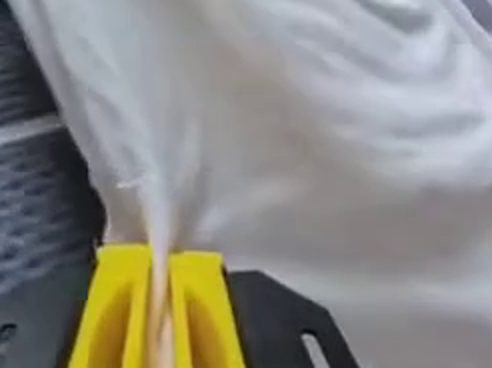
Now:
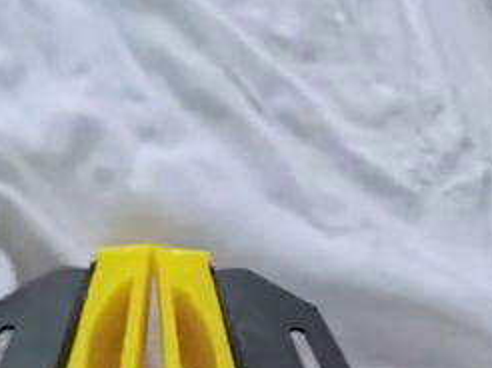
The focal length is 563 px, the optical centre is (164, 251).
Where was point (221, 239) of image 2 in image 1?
hidden
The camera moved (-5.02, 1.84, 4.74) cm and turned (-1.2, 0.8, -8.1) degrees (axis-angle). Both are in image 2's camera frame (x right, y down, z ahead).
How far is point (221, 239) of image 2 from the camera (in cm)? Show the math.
In image 1: hidden, so can't triangulate
Depth ≈ 22.9 cm
